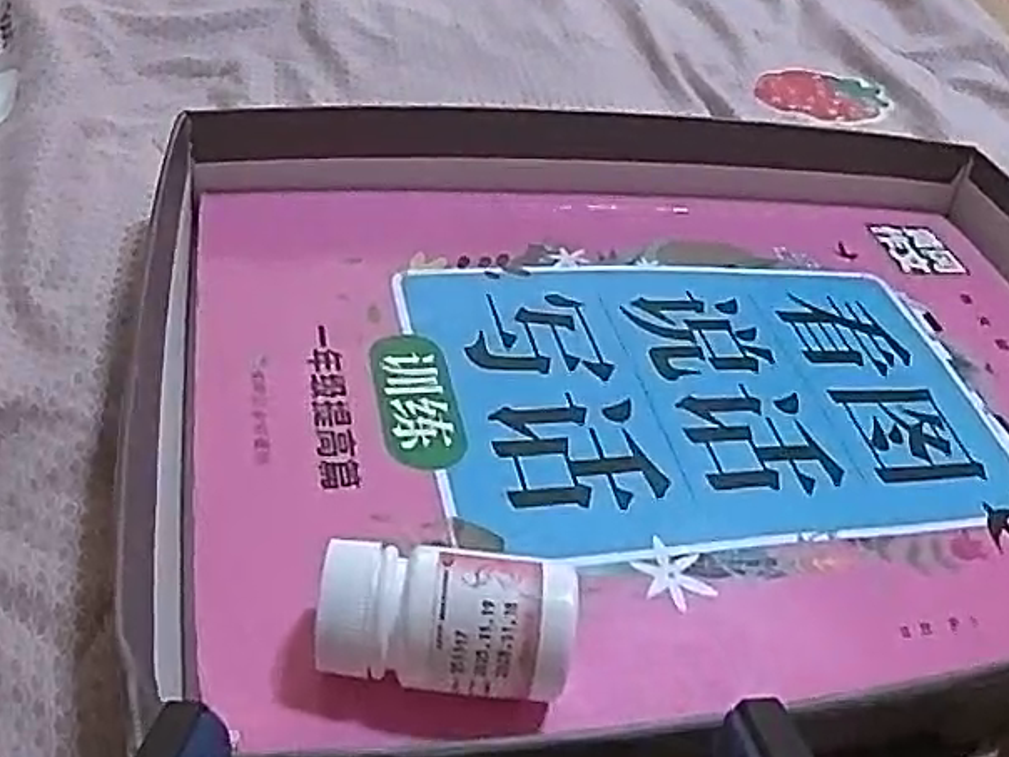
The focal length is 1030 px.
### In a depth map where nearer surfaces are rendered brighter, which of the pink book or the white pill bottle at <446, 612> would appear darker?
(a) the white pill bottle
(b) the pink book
b

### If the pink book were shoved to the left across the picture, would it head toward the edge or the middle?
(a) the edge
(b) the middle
a

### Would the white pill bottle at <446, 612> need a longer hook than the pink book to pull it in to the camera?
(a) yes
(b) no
b

